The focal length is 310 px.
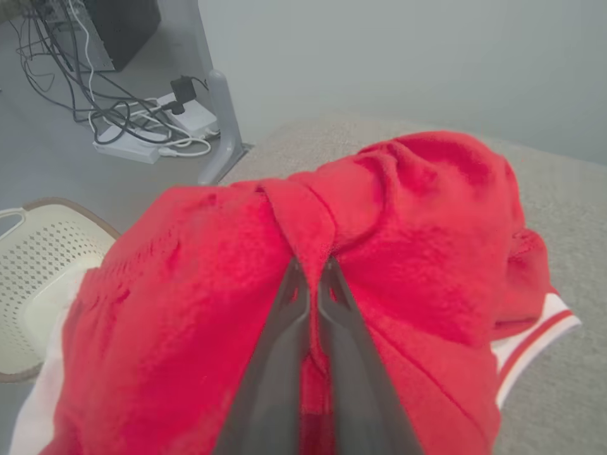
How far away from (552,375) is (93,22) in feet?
4.679

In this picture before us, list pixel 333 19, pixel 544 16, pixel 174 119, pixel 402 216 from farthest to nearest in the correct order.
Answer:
pixel 174 119 → pixel 333 19 → pixel 544 16 → pixel 402 216

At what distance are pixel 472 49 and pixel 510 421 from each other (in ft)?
1.573

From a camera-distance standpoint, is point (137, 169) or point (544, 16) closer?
point (544, 16)

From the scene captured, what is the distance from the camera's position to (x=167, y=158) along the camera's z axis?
86.9cm

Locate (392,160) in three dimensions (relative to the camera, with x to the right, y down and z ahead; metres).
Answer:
(0.037, -0.028, 0.129)

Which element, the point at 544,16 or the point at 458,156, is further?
the point at 544,16

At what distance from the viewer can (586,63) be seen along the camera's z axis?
0.384m

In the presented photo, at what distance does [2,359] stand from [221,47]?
61.3 centimetres

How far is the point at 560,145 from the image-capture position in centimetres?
46.8

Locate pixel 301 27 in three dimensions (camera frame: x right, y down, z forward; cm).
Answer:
(-0.3, -32.0, 50.7)

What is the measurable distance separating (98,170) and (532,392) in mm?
1011

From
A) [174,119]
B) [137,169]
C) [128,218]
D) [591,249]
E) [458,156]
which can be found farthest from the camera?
[174,119]

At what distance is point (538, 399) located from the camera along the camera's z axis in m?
0.128

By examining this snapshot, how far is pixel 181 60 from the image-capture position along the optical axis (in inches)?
50.50

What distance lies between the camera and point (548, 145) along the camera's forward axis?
18.73 inches

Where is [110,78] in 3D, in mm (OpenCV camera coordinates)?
(-717, -554, 1191)

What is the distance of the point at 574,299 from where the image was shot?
0.158m

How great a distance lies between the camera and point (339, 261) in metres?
0.106

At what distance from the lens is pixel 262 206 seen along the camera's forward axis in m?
0.116

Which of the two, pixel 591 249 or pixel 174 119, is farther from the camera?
pixel 174 119

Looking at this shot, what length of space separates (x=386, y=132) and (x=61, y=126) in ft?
3.709

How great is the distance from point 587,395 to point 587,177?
0.591 ft
